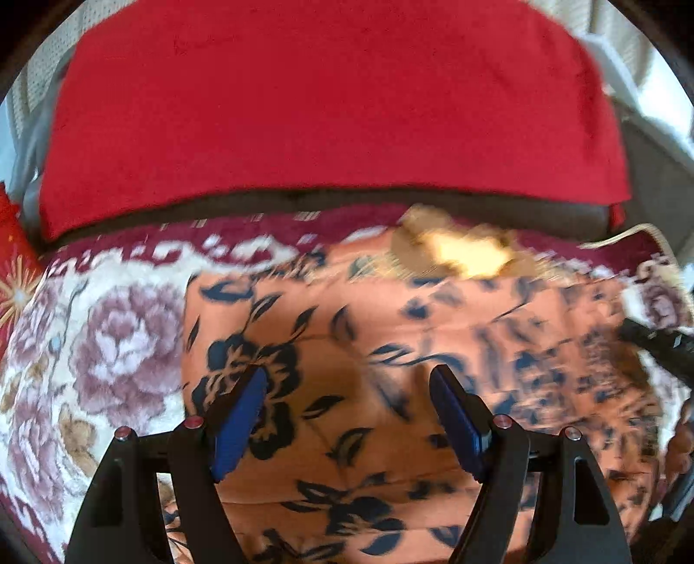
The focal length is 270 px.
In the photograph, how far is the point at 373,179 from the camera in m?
0.307

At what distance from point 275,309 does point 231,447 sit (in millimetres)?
99

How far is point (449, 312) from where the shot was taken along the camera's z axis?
0.485 ft

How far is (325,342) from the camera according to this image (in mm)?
144

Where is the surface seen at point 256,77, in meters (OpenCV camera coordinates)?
(-0.080, -0.200, 0.174)

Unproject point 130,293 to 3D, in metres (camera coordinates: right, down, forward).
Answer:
(-0.190, -0.001, 0.182)

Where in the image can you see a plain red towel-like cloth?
[330,100]

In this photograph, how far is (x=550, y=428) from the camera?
0.339 feet

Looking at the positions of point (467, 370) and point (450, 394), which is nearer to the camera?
point (450, 394)

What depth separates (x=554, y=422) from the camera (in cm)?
10.5

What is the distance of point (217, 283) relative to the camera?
17.1cm

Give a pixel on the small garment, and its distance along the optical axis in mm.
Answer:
[356,347], 140 mm

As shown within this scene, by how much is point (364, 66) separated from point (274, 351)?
0.815ft

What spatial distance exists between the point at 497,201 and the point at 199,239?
0.394m

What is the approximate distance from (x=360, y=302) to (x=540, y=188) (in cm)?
38.1

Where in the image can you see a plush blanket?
[109, 339]

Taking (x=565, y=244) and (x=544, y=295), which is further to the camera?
(x=565, y=244)

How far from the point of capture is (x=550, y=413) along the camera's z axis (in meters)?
0.108

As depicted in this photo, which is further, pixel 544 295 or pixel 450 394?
pixel 544 295

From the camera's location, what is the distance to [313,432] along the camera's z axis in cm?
12.0
